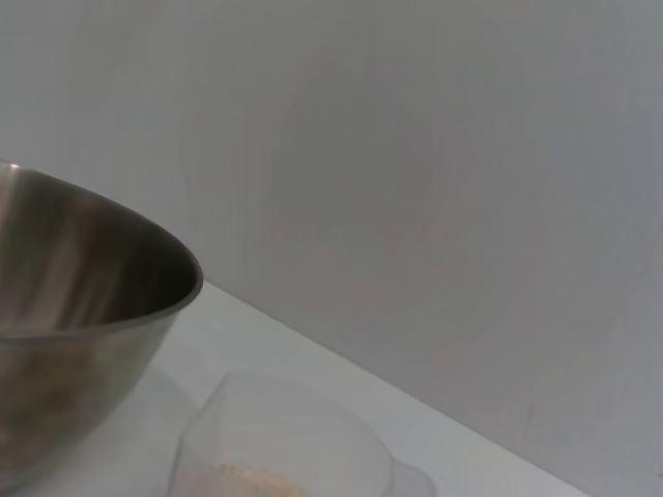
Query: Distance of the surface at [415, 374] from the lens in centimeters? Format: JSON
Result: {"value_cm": 47.3}
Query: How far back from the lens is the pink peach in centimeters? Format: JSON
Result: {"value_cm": null}
